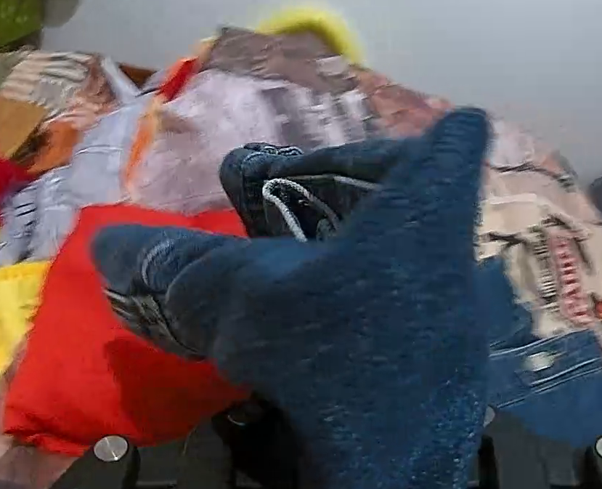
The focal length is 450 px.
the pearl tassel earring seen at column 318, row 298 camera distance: No pearl tassel earring in this image
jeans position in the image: column 356, row 315
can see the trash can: No
